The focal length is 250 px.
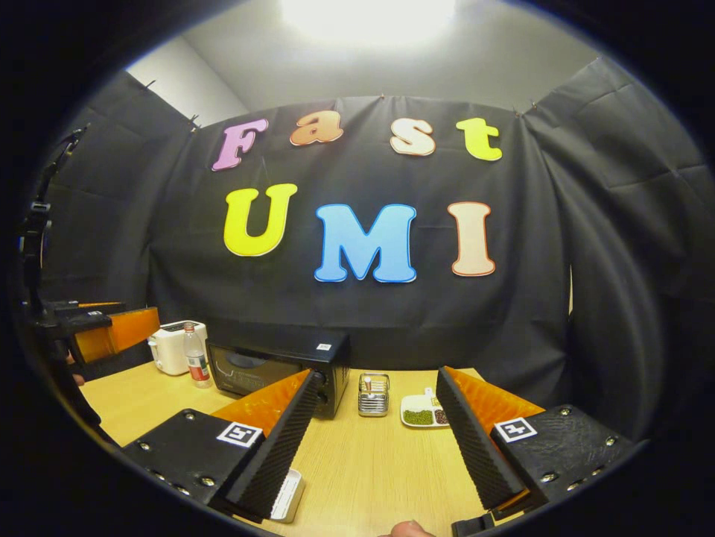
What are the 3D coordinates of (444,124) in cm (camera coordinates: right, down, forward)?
(35.3, -69.3, 79.1)

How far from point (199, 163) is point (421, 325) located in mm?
1272

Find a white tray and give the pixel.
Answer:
[286, 496]

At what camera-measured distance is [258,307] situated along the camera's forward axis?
81.9cm

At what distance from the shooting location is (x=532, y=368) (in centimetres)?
60.8

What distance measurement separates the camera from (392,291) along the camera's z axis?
76.1 centimetres

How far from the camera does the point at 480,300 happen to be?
714 millimetres

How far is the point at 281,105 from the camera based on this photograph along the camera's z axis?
0.920 meters

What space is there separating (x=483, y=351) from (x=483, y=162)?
80.5 cm

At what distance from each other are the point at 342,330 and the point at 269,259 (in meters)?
0.384

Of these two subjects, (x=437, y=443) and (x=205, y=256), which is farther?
(x=205, y=256)

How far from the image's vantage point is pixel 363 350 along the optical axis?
2.482ft

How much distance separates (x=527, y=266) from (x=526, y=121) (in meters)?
0.796

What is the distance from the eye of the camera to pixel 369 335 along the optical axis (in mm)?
758

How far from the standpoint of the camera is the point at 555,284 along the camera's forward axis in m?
0.615

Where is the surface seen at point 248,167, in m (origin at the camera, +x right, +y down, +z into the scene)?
(-0.479, -0.496, 0.875)

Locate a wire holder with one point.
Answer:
(372, 392)

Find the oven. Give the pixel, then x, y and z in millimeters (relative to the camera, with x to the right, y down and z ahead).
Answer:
(277, 368), at (-172, 236, 445)

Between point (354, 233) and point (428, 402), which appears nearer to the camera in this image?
point (428, 402)

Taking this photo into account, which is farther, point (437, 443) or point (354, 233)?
point (354, 233)
